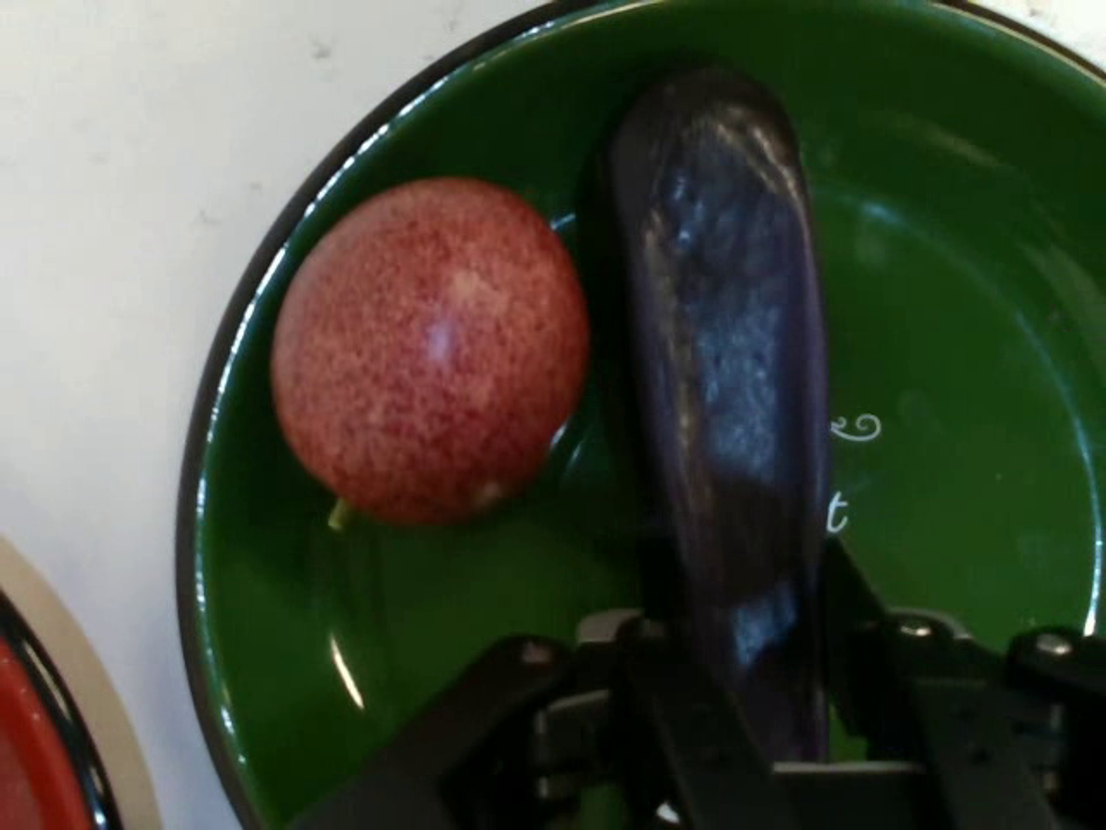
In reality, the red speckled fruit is 2.2 inches wide.
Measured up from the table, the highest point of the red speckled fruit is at 2.4 inches.
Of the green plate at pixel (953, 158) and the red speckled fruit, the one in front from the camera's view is the red speckled fruit.
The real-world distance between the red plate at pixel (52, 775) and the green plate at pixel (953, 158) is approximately 8.6 inches.
